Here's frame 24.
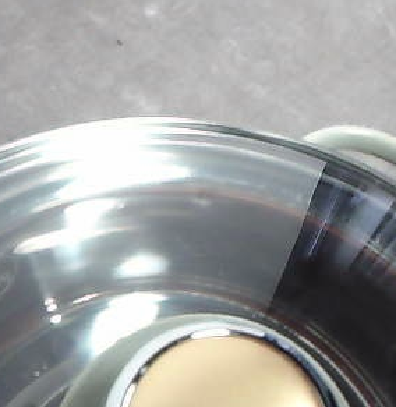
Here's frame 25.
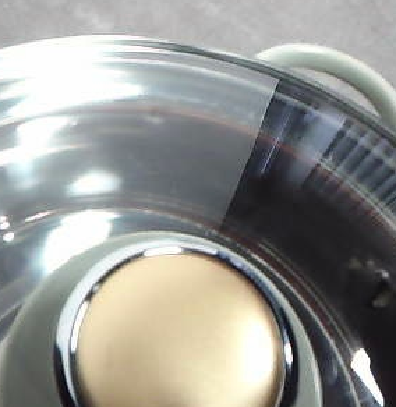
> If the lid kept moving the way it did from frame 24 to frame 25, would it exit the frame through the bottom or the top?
the top
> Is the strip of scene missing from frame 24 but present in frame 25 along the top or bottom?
bottom
